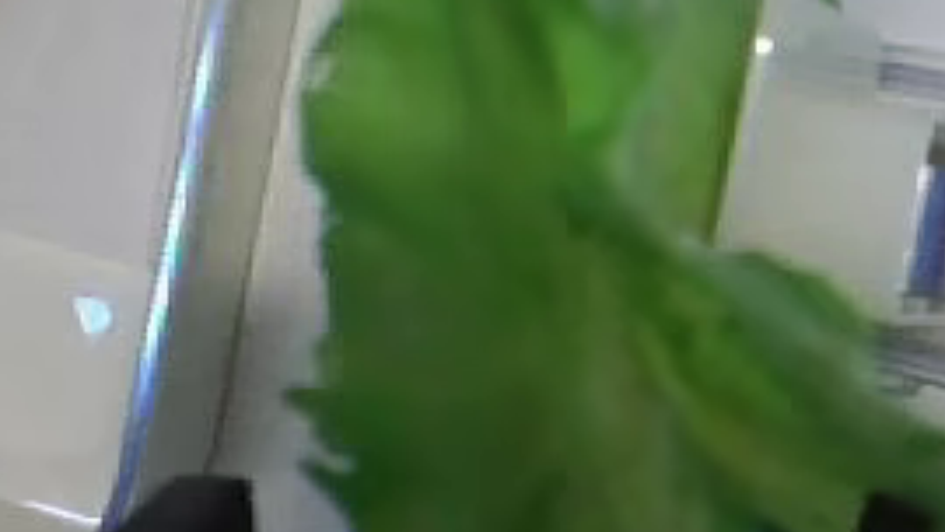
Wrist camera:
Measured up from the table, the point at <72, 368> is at 0.0 cm.
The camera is 18.6 cm above the table.
